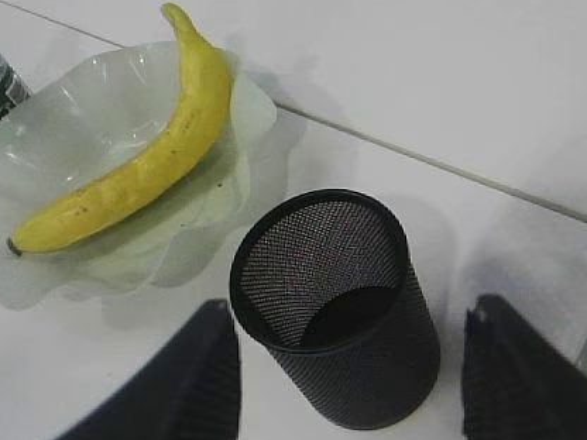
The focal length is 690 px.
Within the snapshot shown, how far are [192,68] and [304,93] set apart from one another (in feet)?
0.31

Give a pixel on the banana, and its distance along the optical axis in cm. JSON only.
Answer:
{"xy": [138, 164], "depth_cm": 48.0}

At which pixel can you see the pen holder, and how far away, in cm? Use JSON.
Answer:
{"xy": [339, 326], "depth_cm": 40.0}

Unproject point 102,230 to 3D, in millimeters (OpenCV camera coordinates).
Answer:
(-133, 7, 503)

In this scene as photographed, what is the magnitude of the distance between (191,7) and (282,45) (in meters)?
0.13

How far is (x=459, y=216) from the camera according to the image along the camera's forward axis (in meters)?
0.42

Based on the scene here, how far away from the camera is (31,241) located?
47.7 centimetres

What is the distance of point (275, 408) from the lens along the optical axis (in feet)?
1.29

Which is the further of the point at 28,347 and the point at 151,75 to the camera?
the point at 151,75

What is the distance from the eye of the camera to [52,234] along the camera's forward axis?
18.68 inches

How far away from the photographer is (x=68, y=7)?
0.72m

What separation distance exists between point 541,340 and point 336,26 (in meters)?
0.50

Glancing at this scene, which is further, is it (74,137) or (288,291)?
(74,137)

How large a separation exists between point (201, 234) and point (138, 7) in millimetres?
342

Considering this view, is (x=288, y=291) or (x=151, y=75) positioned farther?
(x=151, y=75)

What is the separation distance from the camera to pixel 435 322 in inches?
15.37

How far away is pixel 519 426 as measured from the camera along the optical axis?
8.7 centimetres

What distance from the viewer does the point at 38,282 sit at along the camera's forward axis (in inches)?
17.52

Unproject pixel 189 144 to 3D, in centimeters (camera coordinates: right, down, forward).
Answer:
(-7.0, -5.2, 47.8)
